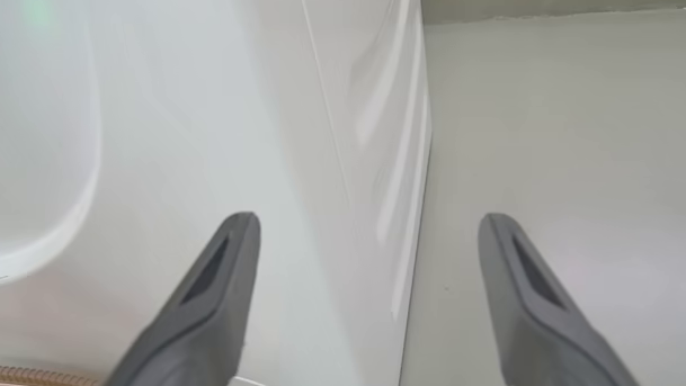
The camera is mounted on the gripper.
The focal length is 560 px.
1. Depth to pixel [311, 329], please. Round it. Spell it out.
Thirty-three centimetres.
2. does the camera sit more than 60 centimetres from pixel [442, 105]
Write 1 for yes and 0 for no.
1
3. Which has the larger depth value, pixel [374, 102] or pixel [32, 203]?
Pixel [374, 102].
4. Tell me how far it is between pixel [497, 41] and pixel [374, 102]. Round it. Spell it out.
Sixty-four centimetres.
5. how far away is pixel [434, 317] from the camera in this shot
Round it. Spell it out.
Fifty-six centimetres.
6. Nearer to camera: pixel [343, 86], or pixel [497, 41]?
Pixel [343, 86].
